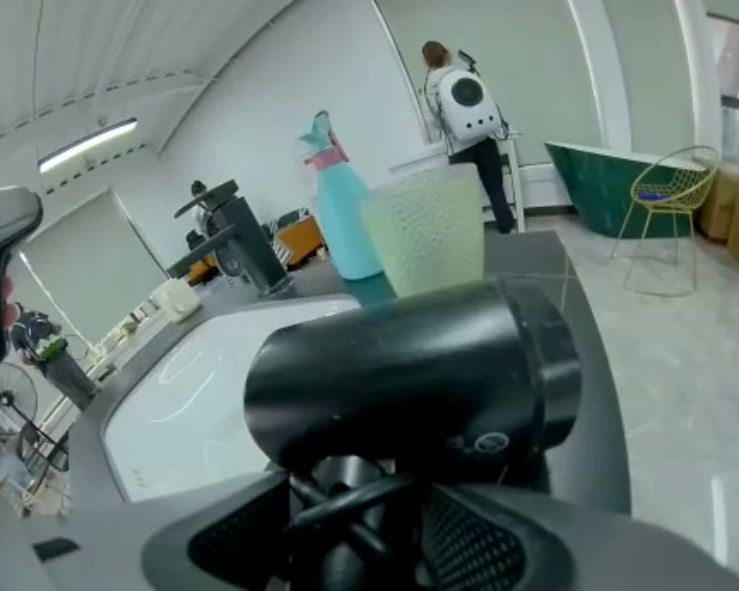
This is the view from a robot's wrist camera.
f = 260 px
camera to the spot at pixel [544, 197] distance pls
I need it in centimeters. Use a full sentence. From the viewpoint of this photo, the spot at pixel [544, 197] is 205.2 centimeters away.
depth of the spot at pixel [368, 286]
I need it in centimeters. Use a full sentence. The z-distance from the camera to the spot at pixel [368, 286] is 29.1 centimeters.
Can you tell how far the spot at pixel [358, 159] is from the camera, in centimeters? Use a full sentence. The camera sees the spot at pixel [358, 159] at a depth of 257.1 centimeters.
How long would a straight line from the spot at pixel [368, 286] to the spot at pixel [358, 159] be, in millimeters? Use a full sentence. The straight-line distance between the spot at pixel [368, 286] and the spot at pixel [358, 159] is 2668 millimeters.
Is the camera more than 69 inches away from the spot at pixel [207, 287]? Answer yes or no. yes
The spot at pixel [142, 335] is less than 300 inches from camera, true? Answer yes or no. yes
